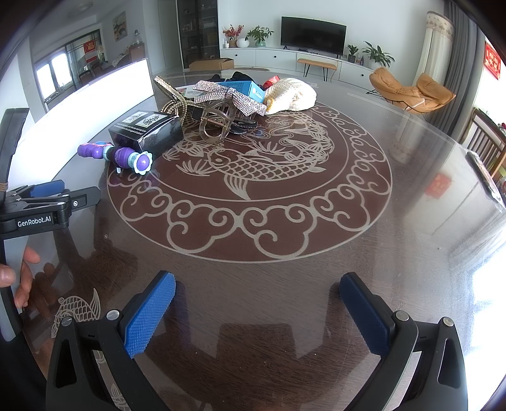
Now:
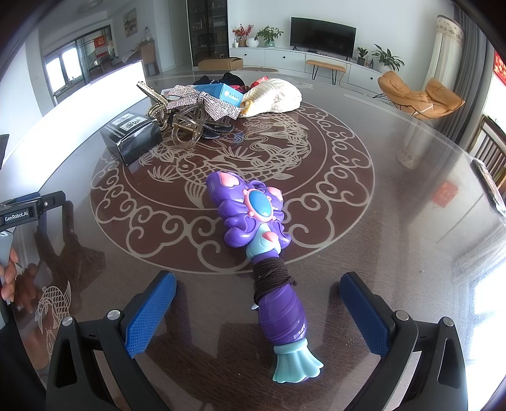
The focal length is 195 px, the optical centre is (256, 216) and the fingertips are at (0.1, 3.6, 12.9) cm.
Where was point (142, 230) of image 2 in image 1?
[185, 224]
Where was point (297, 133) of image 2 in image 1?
[318, 130]
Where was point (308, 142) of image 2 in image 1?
[329, 138]
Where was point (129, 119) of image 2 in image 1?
[145, 117]
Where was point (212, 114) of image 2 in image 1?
[242, 110]
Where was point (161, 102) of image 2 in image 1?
[178, 99]
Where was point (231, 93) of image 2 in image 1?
[257, 90]
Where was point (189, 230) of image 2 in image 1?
[241, 222]
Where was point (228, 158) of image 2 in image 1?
[261, 153]
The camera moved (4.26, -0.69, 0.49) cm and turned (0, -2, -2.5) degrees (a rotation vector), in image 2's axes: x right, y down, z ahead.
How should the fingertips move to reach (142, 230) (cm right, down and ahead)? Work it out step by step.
Same point in image 1: (185, 224)
Lens distortion: too large to triangulate
Estimated depth ~ 13.7 cm
Right of the camera ~ -9.1 cm
Down from the camera ~ 1.1 cm
From the fingertips = (right, down, depth) - fingertips = (-9.1, 1.1, 13.7) - (0.1, 3.6, 12.9) = (-9.2, -2.5, 0.8) cm
Between the fingers? no
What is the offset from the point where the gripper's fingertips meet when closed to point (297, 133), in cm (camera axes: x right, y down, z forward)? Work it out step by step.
Same point in image 1: (318, 130)
Lens distortion: too large to triangulate
Estimated depth ~ 21.8 cm
Right of the camera ~ 5.1 cm
Down from the camera ~ -10.1 cm
From the fingertips = (right, down, depth) - fingertips = (5.1, -10.1, 21.8) - (0.1, 3.6, 12.9) = (5.0, -13.7, 8.9) cm
Between the fingers? no
